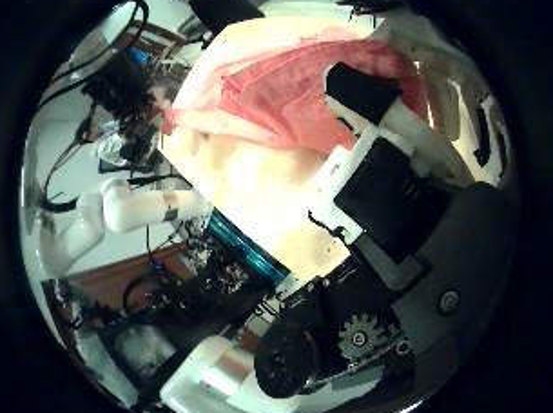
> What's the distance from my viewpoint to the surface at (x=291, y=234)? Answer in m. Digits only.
0.30
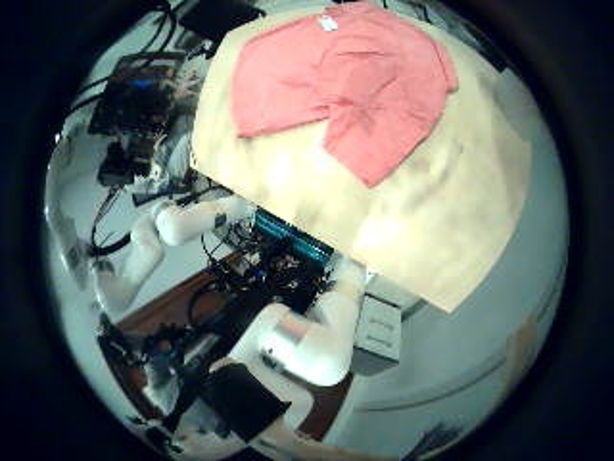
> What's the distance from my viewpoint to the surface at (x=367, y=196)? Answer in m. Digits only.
0.30
